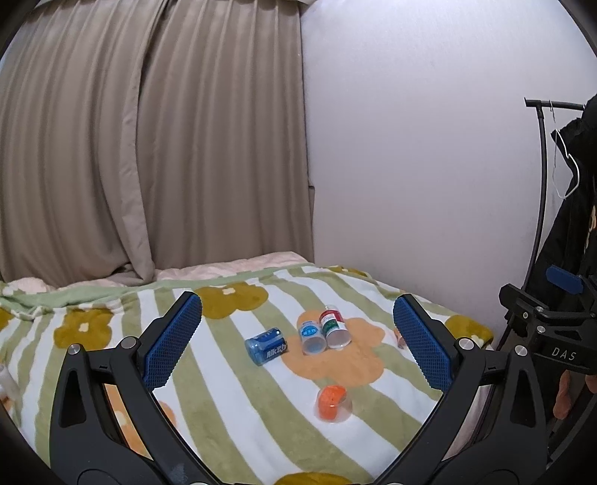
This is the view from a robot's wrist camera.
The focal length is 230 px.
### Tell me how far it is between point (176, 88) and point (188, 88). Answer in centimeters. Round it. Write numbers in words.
seven centimetres

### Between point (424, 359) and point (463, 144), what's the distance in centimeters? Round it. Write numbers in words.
eighty-five centimetres

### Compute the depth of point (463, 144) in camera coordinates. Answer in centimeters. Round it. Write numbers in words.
sixty-two centimetres

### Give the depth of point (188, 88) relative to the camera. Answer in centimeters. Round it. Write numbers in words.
ninety-seven centimetres

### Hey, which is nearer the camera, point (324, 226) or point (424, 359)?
point (424, 359)

